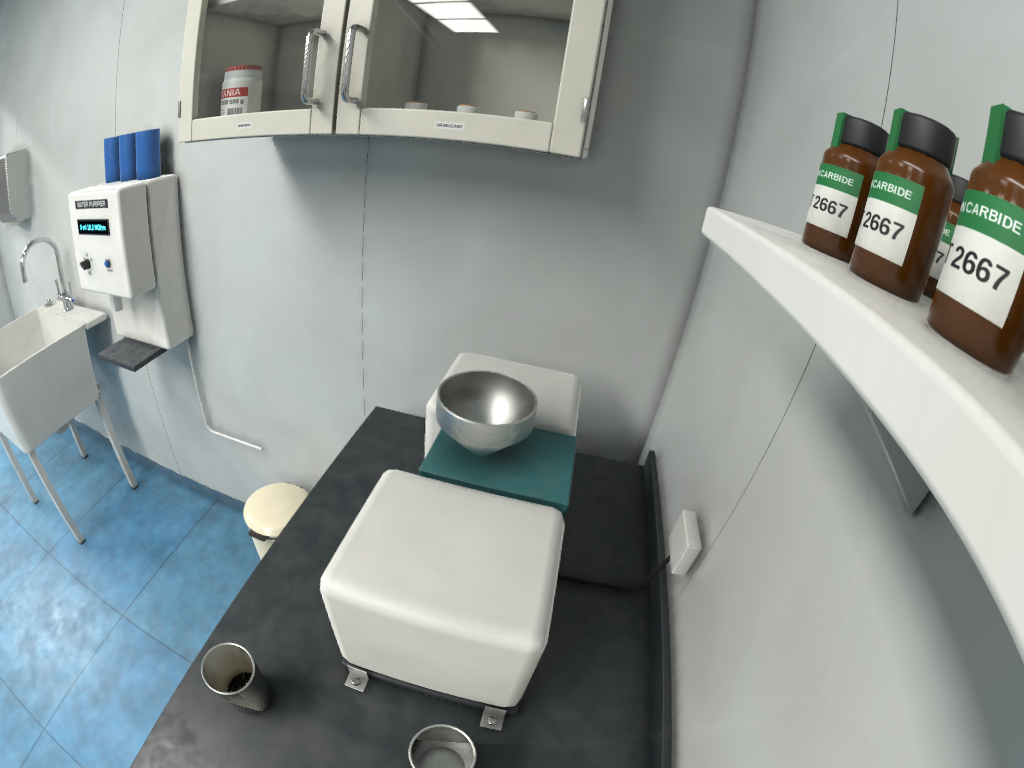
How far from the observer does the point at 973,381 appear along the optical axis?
62 mm

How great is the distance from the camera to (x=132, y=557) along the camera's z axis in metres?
1.352

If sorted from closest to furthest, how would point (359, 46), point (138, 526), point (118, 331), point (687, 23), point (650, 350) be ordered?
point (359, 46) → point (687, 23) → point (650, 350) → point (118, 331) → point (138, 526)

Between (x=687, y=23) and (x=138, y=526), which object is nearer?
(x=687, y=23)

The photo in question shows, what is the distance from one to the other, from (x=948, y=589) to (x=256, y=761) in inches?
29.35

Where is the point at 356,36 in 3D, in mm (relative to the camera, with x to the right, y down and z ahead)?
(-243, -542, 543)

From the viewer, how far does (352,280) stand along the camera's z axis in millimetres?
1109

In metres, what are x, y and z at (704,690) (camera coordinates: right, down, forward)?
(0.243, 0.387, 0.453)

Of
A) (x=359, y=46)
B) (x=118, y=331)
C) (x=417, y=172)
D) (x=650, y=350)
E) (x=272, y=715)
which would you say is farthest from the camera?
(x=118, y=331)

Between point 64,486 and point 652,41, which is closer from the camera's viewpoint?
point 652,41

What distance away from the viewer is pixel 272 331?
1.235 meters

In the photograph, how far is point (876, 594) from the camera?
9.49 inches

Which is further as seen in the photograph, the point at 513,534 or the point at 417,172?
the point at 417,172

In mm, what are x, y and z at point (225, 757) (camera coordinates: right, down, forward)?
(-381, 497, 379)

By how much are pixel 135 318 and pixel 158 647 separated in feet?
3.786

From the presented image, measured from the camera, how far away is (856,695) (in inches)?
8.45

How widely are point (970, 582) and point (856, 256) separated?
0.217 meters

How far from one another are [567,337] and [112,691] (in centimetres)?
189.7

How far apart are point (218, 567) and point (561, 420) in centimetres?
157.4

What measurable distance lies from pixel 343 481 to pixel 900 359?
94.1cm

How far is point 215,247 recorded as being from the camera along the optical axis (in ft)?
3.706

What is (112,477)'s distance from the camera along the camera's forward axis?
165.8cm

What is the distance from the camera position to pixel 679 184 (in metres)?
0.861
